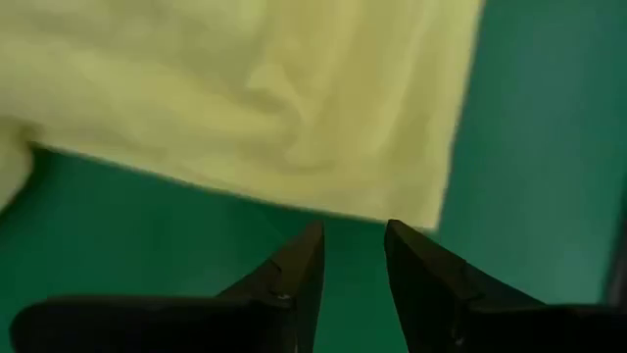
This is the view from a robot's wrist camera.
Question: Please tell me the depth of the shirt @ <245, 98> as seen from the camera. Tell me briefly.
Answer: Close to 114 mm.

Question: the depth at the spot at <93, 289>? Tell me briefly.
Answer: Roughly 116 mm.

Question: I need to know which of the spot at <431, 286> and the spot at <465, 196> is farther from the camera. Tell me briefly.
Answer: The spot at <465, 196> is farther.

